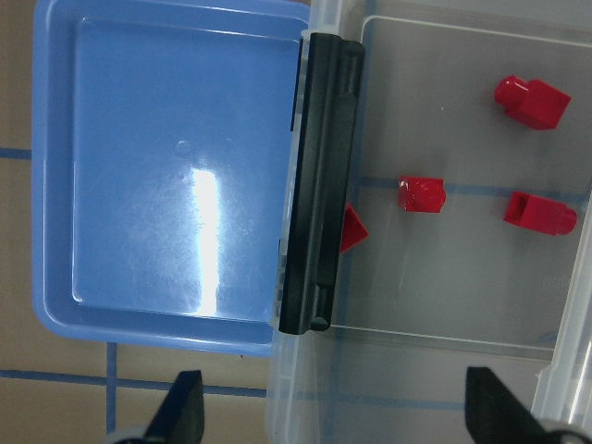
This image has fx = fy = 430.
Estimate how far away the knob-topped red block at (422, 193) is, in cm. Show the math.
Physical size: about 3.2 cm
Edges: (421, 211), (423, 177)
Size in pixels = sqrt((423 - 421)^2 + (211 - 177)^2) = 34 px
Depth = focal length * physical size / size in pixels = 430 * 3.2 / 34 = 40.5 cm
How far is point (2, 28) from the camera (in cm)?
40.4
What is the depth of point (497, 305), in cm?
44.5
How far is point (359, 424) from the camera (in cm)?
46.3
